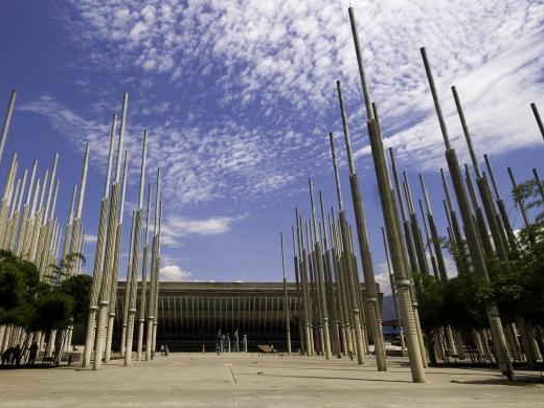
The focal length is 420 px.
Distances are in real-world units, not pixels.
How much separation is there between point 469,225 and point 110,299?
23.2m

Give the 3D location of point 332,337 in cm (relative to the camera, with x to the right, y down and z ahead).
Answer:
(878, 1989, 6412)

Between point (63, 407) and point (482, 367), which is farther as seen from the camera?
point (482, 367)

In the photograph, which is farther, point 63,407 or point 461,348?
point 461,348

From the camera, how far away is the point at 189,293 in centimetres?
7773

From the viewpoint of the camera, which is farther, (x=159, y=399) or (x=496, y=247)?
(x=496, y=247)

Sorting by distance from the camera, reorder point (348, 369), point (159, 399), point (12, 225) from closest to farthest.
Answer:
point (159, 399) < point (348, 369) < point (12, 225)

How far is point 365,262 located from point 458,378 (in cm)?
686

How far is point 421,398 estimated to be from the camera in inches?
477

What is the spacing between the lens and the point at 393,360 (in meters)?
42.0

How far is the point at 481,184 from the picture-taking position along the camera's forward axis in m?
30.7

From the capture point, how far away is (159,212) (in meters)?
42.2

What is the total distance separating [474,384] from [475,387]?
1478 mm

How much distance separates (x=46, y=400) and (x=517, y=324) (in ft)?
90.6

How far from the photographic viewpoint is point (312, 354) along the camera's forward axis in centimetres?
5460

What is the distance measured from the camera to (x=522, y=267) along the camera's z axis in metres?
19.1

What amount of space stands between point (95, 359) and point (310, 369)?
1286 cm

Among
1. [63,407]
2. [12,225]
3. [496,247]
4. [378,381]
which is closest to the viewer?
[63,407]

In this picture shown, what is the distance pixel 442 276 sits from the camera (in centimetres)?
3946

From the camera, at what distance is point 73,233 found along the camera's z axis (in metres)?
40.5

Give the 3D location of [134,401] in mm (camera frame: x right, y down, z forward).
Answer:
(-3623, 5180, 10781)

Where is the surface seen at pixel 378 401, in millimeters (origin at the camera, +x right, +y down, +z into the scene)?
(2709, 5104, 11244)

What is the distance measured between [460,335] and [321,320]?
48.9 ft
